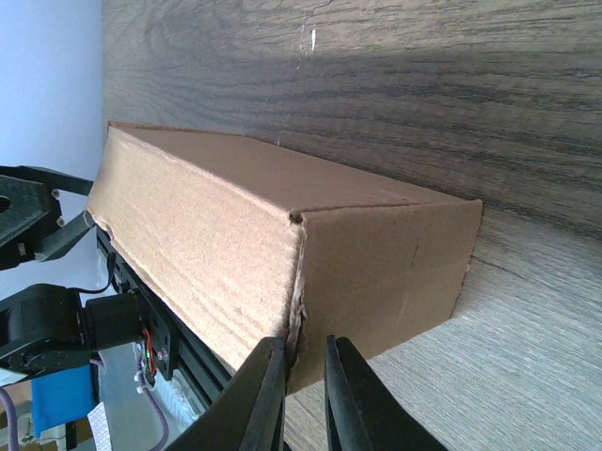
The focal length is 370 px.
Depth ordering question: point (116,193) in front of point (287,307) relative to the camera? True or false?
False.
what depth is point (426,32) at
152 millimeters.
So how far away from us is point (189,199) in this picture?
126 millimeters.
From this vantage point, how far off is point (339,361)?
76 millimeters.
